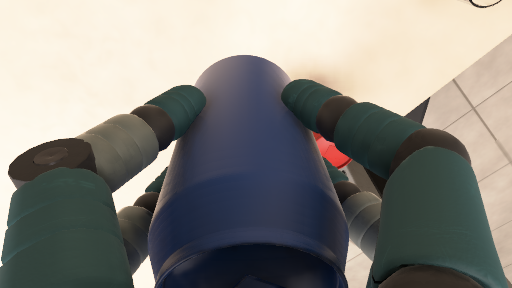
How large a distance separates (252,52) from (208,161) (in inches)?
12.26

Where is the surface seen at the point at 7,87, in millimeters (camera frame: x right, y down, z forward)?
(-307, -70, 374)

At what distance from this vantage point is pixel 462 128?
1395 mm

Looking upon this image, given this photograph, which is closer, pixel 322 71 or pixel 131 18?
pixel 131 18

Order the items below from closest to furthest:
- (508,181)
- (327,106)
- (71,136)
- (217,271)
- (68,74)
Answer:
(217,271)
(327,106)
(68,74)
(71,136)
(508,181)

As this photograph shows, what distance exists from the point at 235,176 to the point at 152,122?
0.04m

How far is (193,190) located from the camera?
2.86 inches

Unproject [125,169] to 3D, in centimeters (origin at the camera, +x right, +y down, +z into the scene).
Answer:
(-3.5, 0.7, 8.2)

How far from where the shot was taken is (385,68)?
389 mm

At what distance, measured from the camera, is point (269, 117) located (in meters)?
0.10

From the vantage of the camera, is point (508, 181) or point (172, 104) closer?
point (172, 104)

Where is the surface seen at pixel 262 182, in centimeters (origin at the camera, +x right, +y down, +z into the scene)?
(0.2, 0.9, 7.1)

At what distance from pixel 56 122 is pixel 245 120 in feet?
1.34

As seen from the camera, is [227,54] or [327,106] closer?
[327,106]

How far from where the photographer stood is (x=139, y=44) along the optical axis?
35.5 centimetres

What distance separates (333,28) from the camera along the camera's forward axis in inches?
14.10

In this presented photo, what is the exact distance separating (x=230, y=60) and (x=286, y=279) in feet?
0.33

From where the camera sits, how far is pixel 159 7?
13.18 inches

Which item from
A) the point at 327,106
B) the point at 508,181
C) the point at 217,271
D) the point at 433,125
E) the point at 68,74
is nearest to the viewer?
the point at 217,271

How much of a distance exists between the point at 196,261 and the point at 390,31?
0.38 m

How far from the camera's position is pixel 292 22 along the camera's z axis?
0.35 m

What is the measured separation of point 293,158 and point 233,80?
5.3 centimetres

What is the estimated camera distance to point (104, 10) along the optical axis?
0.33m
